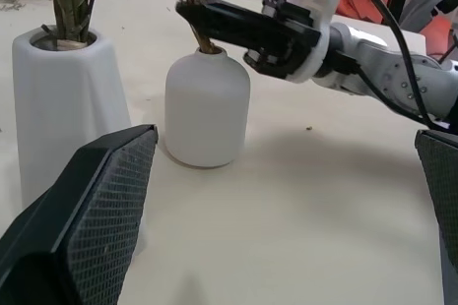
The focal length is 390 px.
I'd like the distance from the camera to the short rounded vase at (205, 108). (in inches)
12.1 inches
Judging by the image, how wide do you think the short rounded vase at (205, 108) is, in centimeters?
7.0 centimeters
